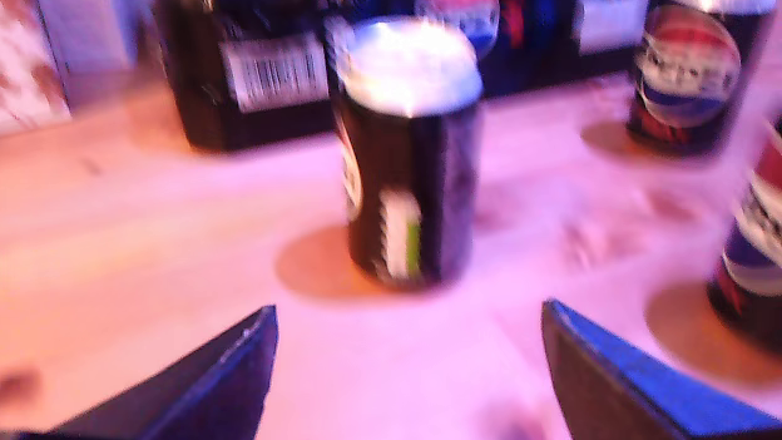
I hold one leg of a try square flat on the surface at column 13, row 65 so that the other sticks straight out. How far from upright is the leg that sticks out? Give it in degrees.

89 degrees

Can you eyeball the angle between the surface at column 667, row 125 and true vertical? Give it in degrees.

1 degree

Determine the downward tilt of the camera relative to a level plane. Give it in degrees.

38 degrees

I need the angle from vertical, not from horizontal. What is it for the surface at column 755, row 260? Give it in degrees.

3 degrees

